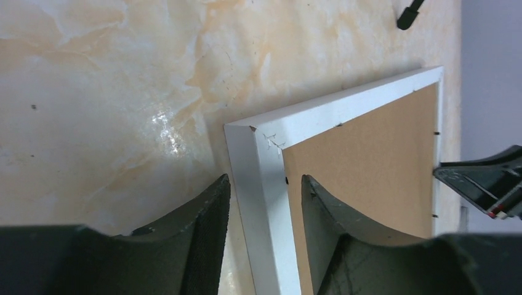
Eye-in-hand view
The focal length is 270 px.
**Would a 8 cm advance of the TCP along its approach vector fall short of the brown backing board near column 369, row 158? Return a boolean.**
False

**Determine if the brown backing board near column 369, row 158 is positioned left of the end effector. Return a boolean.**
False

